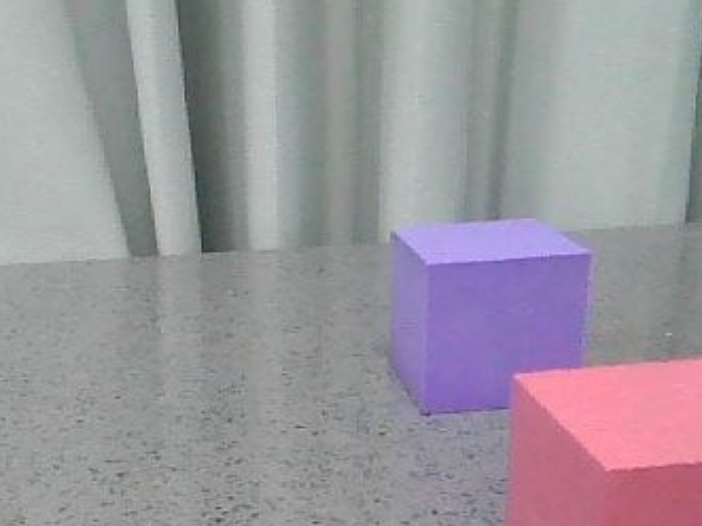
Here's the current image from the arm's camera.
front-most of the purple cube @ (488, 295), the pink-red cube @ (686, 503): the pink-red cube
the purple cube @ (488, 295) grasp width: 2.9 inches
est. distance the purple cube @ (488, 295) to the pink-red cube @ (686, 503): 6.6 inches
